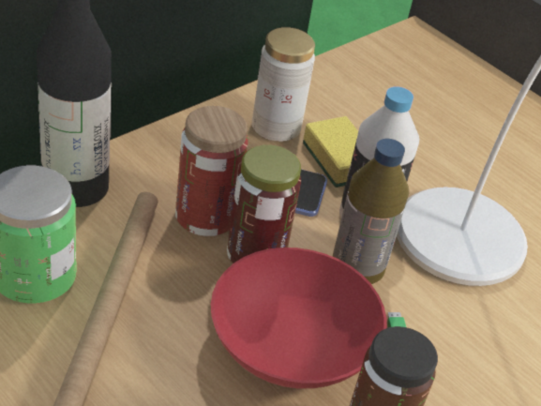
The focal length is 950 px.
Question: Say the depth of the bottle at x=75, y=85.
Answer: 986 millimeters.

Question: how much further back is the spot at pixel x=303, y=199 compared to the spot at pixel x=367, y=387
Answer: 325 millimeters.

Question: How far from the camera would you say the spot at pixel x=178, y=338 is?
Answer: 977 millimeters.

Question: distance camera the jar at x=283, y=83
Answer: 1170 millimeters.

